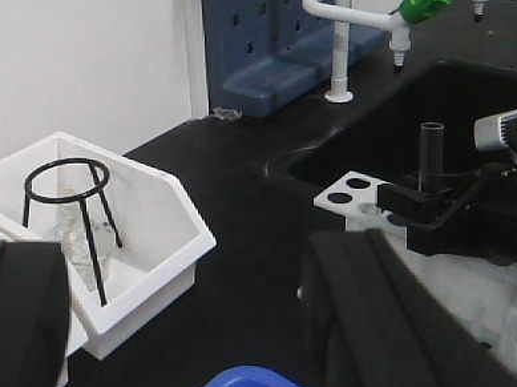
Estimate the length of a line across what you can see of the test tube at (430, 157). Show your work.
Physical size ≈ 5.9 cm
Endpoints: (429, 193), (432, 123)
Apparent size = √((432 - 429)² + (193 - 123)²) = 70 px
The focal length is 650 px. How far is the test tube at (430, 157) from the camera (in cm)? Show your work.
Depth = focal length × physical size / apparent size = 650 × 5.9 / 70 = 54.8 cm
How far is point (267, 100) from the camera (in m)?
0.980
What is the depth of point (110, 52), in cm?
88.2
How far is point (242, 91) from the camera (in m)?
0.998
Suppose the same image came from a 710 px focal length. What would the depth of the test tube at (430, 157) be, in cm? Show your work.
Depth = focal length × physical size / apparent size = 710 × 5.9 / 70 = 59.8 cm
